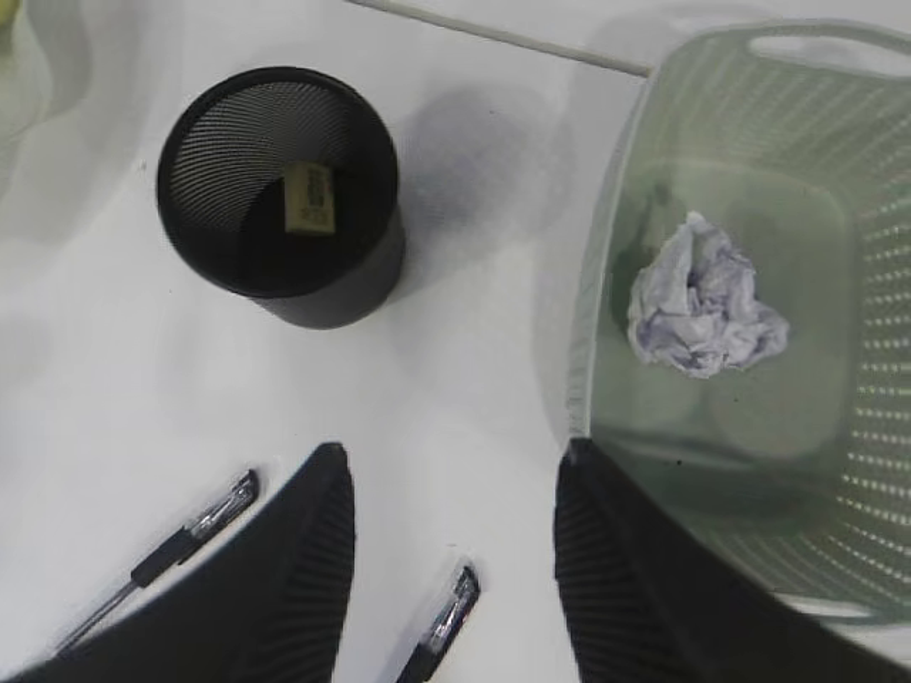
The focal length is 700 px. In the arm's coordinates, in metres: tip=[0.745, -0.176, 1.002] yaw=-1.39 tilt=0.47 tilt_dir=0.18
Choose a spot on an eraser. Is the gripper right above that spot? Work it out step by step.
Eraser: pixel (309, 197)
Going straight down, the gripper lands at: (441, 388)
Offset right in the picture: about -0.061 m
Offset up in the picture: about 0.089 m
Picture right, in the arm's axes = (cos(yaw), sin(yaw)) = (cos(-1.39), sin(-1.39)) = (0.180, -0.984)
Picture up, in the arm's axes = (-sin(yaw), cos(yaw)) = (0.984, 0.180)
Move = offset right * picture right + offset up * picture up = -0.061 * (0.180, -0.984) + 0.089 * (0.984, 0.180) = (0.077, 0.076) m
New position = tip + move = (0.745, -0.176) + (0.077, 0.076) = (0.822, -0.100) m
Length of the move = sqrt(0.077^2 + 0.076^2) = 0.108 m
Lined up (within 0.02 m)? 0.108 >= 0.02, so no
